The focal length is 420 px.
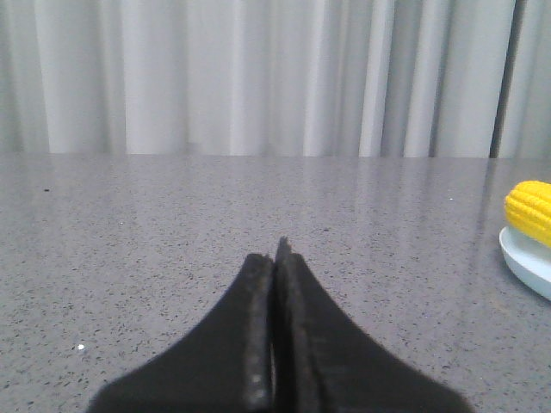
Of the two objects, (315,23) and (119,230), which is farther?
(315,23)

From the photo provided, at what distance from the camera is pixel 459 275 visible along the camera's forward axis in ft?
1.162

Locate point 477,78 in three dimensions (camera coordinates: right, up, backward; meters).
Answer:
(0.359, 0.194, -0.759)

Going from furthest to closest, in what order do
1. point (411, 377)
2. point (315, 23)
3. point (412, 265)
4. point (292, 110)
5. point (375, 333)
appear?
1. point (292, 110)
2. point (315, 23)
3. point (412, 265)
4. point (375, 333)
5. point (411, 377)

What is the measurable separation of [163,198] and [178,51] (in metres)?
0.313

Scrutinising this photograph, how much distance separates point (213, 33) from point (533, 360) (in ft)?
2.072

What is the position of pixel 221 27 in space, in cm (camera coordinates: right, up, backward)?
(-9.0, 26.3, -70.0)

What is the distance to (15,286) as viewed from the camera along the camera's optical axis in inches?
12.60

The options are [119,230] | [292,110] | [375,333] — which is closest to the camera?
[375,333]

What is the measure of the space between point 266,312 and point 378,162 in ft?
2.217

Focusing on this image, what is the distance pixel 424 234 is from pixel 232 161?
14.77 inches

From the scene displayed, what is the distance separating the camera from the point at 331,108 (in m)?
0.754

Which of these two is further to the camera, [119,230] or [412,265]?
[119,230]

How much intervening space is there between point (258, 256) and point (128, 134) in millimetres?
679

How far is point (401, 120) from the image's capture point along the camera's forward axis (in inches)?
30.69

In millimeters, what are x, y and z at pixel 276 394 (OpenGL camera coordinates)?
(0, -45, -92)

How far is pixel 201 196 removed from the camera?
53.1 cm

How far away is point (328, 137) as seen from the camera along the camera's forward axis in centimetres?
76.6

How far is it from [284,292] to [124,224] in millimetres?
376

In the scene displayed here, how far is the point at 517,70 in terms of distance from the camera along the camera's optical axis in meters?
0.753

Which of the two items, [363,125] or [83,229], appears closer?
[83,229]

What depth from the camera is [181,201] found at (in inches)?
20.14

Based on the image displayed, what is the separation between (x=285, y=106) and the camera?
0.750 metres
